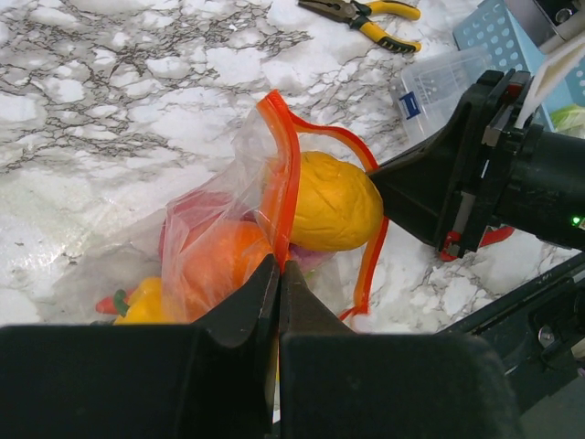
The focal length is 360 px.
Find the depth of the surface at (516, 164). From the viewpoint of this photo, the surface at (516, 164) is 0.183 m away.
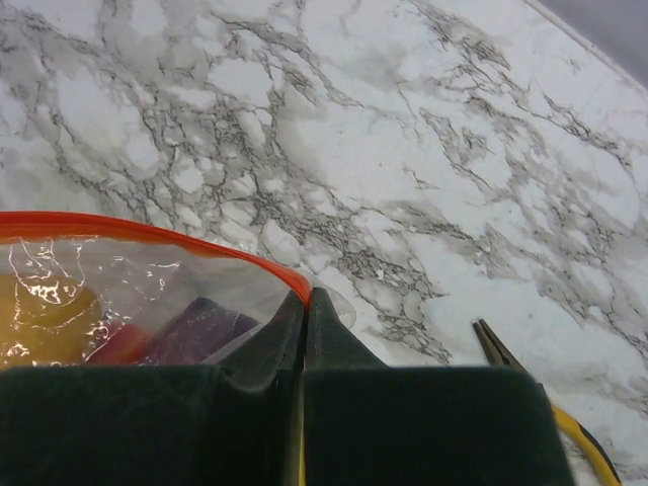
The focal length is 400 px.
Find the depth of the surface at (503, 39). From the viewpoint of this photo, the surface at (503, 39) is 0.375 m away.
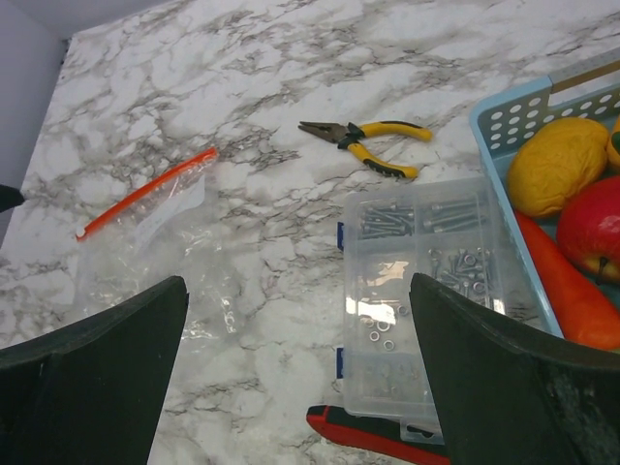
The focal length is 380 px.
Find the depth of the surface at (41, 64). From the viewpoint of this photo, the surface at (41, 64) is 0.755 m away.
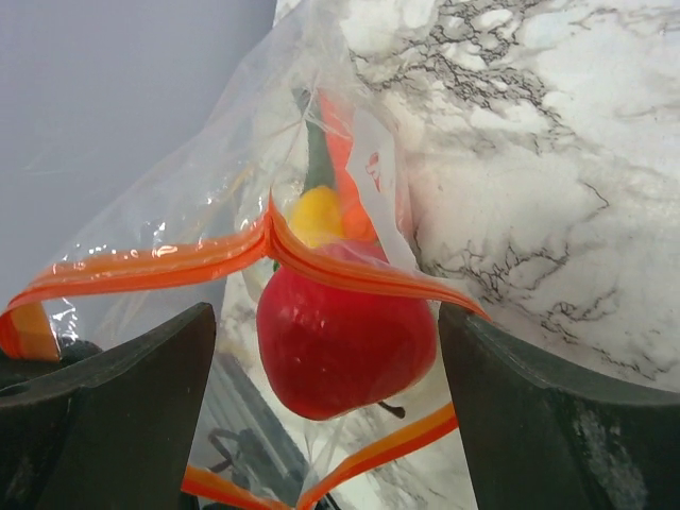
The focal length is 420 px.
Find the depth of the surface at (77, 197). From the viewpoint of this photo, the surface at (77, 197) is 0.459 m away.
